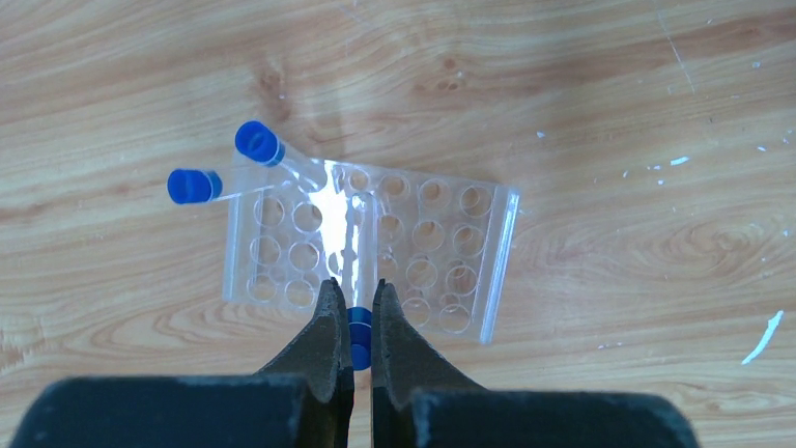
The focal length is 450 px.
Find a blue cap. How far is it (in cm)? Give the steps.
Position in the image: (194, 185)
Edges: (167, 186), (222, 186)
Size in the image = 222 − 167 = 55 px
True size ≈ 1.9 cm
Depth = focal length × true size / size in the image = 450 × 1.9 / 55 = 15.5 cm
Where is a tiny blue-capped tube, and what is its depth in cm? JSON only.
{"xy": [261, 146], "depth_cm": 15.6}
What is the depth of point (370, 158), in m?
0.236
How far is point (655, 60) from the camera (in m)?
0.216
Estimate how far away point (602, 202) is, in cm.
23.0
